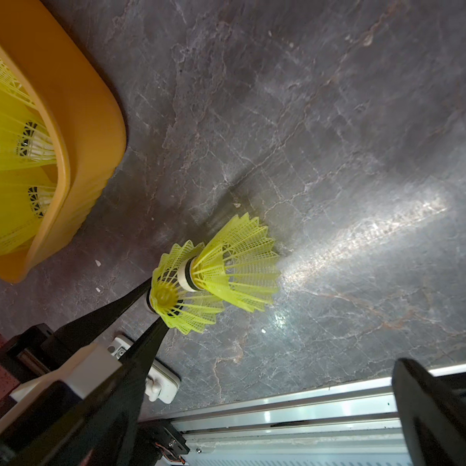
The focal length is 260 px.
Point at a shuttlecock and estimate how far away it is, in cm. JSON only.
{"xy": [187, 311], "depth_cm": 20.9}
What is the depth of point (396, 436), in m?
0.25
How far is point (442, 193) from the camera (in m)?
0.15
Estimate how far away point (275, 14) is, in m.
0.15
